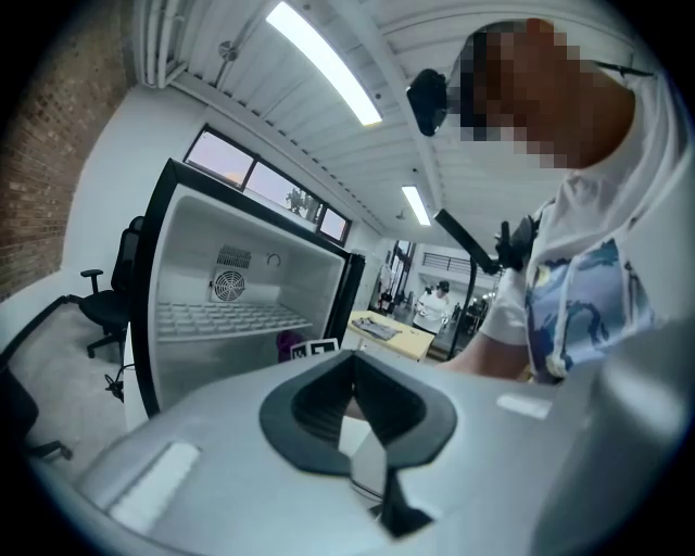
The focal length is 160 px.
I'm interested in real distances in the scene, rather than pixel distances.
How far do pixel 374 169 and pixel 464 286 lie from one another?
3.593m

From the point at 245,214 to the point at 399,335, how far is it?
4.735 feet

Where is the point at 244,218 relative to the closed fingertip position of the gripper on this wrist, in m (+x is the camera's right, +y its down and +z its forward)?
(-0.134, -0.118, 0.066)

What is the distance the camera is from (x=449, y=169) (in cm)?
161.0

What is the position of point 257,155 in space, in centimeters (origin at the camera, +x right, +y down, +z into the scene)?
(-132.6, -170.3, 193.0)

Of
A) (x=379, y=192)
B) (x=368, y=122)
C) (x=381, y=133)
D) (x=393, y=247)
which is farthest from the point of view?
(x=393, y=247)

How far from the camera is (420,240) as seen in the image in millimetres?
3717

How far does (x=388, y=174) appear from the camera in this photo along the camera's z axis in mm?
2152

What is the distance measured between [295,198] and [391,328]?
255.5 cm

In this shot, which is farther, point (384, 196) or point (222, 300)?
point (384, 196)

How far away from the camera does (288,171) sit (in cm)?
230.8

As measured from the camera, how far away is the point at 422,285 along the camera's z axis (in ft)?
13.651

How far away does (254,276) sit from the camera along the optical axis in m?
0.389

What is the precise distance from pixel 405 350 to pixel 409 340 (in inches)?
10.45

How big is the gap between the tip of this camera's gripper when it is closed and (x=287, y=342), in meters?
0.352

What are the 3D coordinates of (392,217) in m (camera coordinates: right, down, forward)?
(1.009, -1.230, 3.564)

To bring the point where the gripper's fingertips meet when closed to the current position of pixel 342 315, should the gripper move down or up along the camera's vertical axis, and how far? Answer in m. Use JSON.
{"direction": "down", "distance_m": 0.054}

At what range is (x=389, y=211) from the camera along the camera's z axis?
10.904ft

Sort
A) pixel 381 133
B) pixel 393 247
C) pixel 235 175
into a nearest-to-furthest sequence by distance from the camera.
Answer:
pixel 381 133, pixel 235 175, pixel 393 247

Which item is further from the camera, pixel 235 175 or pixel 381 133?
pixel 235 175

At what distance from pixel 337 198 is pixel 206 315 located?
3.086 meters

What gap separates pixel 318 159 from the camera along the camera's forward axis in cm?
220.9

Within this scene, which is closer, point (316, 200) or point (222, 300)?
point (222, 300)

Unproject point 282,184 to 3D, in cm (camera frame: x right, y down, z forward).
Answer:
(-107.5, -144.3, 240.7)

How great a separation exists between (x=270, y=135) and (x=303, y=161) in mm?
614

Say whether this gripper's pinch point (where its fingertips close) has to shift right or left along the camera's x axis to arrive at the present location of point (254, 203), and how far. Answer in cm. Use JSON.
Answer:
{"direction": "left", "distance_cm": 12.5}

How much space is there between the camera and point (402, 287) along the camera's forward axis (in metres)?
4.363
